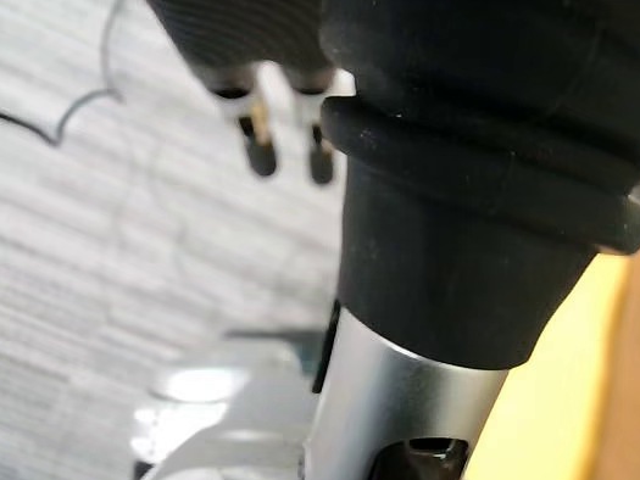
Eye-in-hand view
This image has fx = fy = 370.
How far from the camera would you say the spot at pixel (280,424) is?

18.2 cm.

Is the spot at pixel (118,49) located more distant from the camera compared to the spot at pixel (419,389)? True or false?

True.

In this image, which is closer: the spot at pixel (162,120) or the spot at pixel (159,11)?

The spot at pixel (159,11).

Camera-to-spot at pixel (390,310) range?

7.4 cm.

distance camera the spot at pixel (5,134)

54.4 cm.

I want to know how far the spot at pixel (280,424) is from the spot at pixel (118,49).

64.5 cm.

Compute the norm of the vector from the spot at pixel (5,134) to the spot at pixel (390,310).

67.9 cm.

